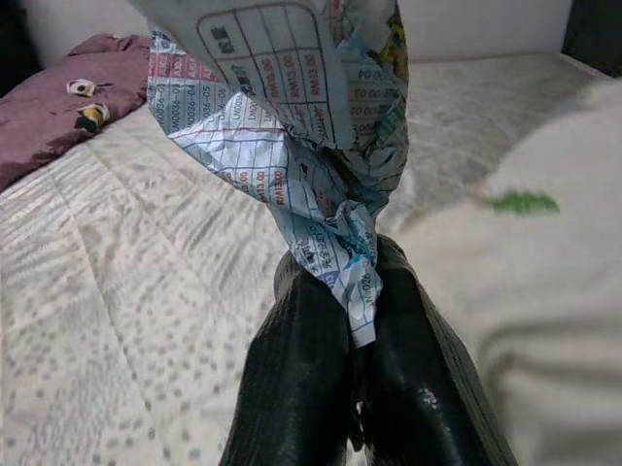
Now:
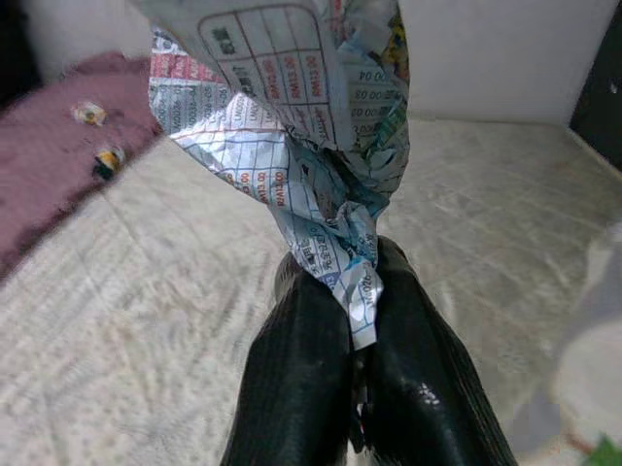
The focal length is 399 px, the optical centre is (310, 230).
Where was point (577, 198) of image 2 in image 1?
[562, 101]
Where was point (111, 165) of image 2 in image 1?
[93, 118]
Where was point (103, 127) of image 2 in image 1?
[93, 96]
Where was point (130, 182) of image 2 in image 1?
[113, 133]
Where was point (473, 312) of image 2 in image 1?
[436, 188]
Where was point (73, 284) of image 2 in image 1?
[43, 201]
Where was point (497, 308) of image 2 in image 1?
[461, 183]
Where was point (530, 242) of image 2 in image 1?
[505, 136]
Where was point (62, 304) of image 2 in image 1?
[31, 215]
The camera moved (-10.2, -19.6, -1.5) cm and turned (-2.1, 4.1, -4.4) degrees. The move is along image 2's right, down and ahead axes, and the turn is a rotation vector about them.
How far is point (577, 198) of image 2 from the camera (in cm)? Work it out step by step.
In image 1: (562, 101)
Lens distortion: small
With the camera's turn undone = (562, 101) rotated by (2.1, -4.1, 4.4) degrees = (536, 109)
Shift in y = 109 − 198 = -89 px
Pixels from centre = 109 − 230 = -121 px
Depth = (focal length × move down − pixels from centre × move ahead) / shift = (399 × (-19.6) − (-121) × (-1.5)) / (-89) = (-7820.4 − 181.5) / (-89) = -8001.9 / (-89) = 89.9 cm
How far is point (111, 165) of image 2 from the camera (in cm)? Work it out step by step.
In image 1: (93, 118)
Lens distortion: small
With the camera's turn undone = (93, 118) rotated by (2.1, -4.1, 4.4) degrees = (62, 78)
Shift in y = 78 − 165 = -87 px
Pixels from centre = 78 − 230 = -152 px
Depth = (focal length × move down − pixels from centre × move ahead) / shift = (399 × (-19.6) − (-152) × (-1.5)) / (-87) = (-7820.4 − 228) / (-87) = -8048.4 / (-87) = 92.5 cm
